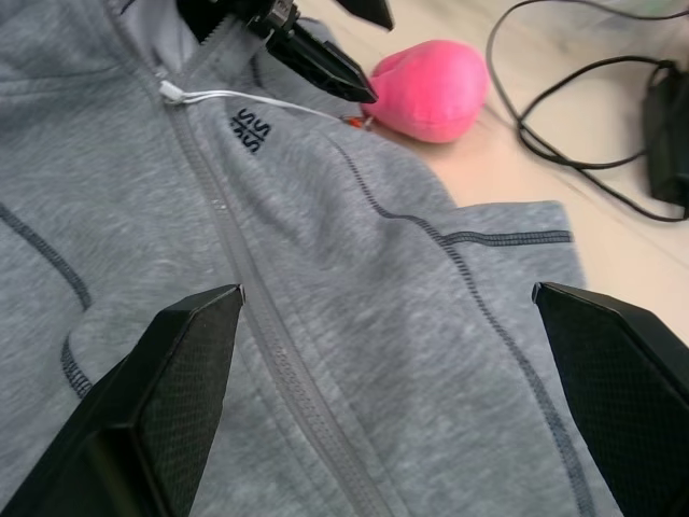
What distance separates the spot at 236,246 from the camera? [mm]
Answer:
212 millimetres
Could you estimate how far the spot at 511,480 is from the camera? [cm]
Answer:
16.0 centimetres
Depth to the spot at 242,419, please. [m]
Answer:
0.163 metres
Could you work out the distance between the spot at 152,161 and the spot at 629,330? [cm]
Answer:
23.6 centimetres
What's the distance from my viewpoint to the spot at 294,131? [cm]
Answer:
24.2 centimetres
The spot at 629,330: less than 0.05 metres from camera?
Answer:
Nope
